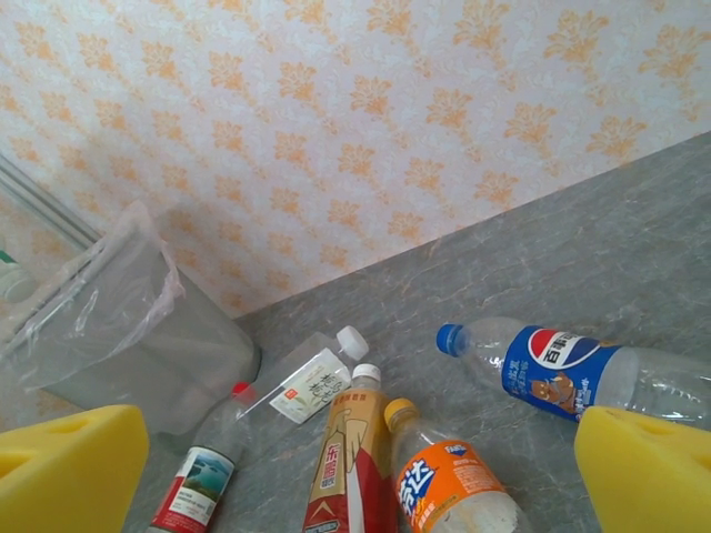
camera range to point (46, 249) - 79.2 centimeters
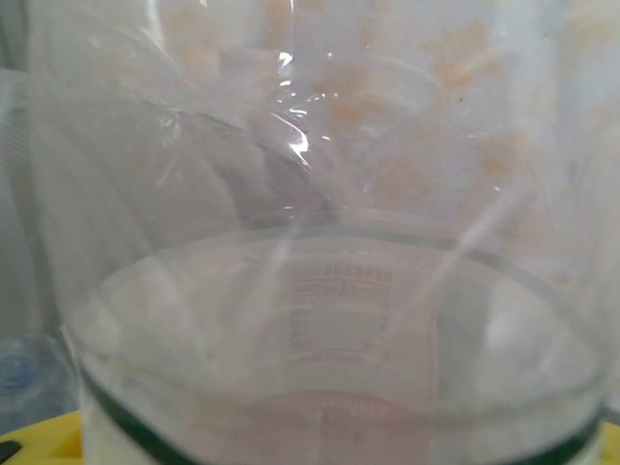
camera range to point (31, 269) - 31.7 centimeters
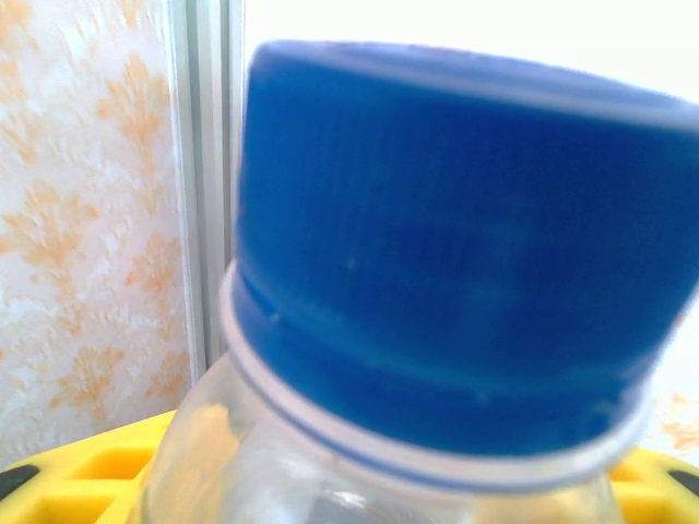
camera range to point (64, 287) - 26.3 centimeters
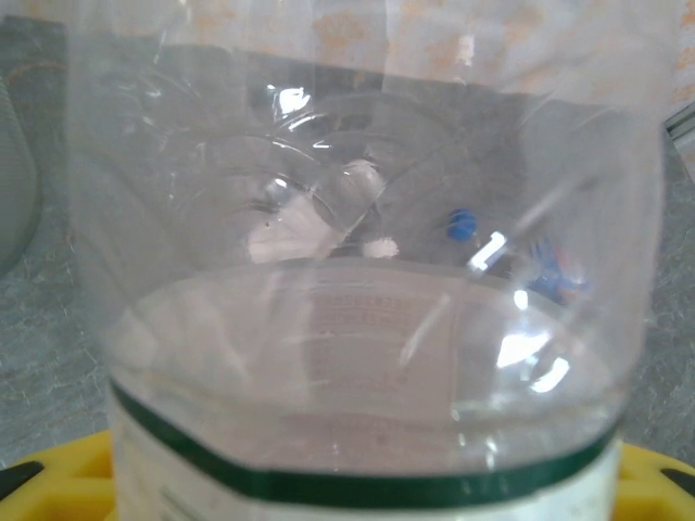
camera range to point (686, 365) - 50.2 centimeters
